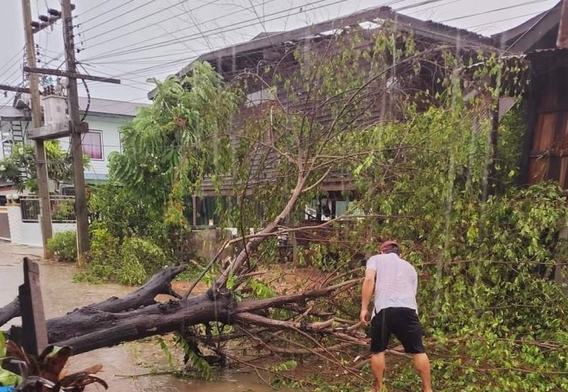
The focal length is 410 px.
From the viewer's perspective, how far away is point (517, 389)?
11.8 ft

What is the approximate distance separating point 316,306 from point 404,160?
1961 mm

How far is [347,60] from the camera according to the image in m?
4.79

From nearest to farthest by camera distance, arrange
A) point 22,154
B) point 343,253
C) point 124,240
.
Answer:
point 343,253 → point 124,240 → point 22,154

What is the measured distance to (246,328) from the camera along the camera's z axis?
420 cm

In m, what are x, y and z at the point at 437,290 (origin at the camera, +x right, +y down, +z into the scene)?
(1.71, 1.06, 4.61)

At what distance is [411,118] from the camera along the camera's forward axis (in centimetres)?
488

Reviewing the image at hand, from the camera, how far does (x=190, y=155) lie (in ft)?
18.6

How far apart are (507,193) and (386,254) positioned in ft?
7.59

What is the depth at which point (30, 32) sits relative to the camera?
36.4 ft

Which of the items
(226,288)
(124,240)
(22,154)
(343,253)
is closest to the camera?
(226,288)

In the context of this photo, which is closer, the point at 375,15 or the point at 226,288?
the point at 226,288

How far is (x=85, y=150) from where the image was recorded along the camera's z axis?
2016 centimetres

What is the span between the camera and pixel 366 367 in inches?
162

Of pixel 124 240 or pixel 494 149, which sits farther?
pixel 124 240

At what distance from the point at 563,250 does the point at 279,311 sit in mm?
3224

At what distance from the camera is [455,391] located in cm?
369

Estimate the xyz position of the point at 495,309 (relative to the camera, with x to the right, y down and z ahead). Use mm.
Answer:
(2380, 1277, 4636)

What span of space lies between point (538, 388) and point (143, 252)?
7.60m

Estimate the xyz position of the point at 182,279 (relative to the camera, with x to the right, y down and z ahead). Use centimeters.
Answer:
(-227, 187, 918)

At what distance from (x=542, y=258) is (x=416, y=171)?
65.4 inches

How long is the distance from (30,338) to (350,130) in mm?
4195
